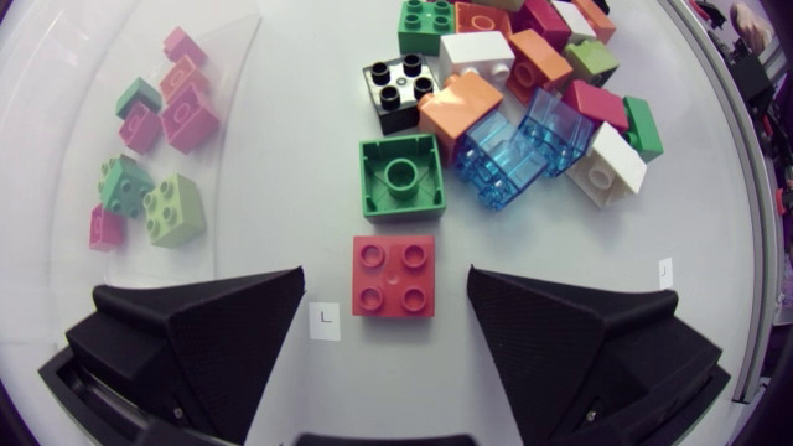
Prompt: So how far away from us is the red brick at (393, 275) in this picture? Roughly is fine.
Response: About 10 centimetres from the camera.

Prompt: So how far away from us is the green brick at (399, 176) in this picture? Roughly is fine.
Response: About 12 centimetres from the camera.

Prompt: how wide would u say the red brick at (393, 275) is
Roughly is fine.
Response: I'd estimate 3 centimetres.

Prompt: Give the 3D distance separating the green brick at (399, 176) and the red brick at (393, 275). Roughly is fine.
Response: Roughly 4 centimetres.

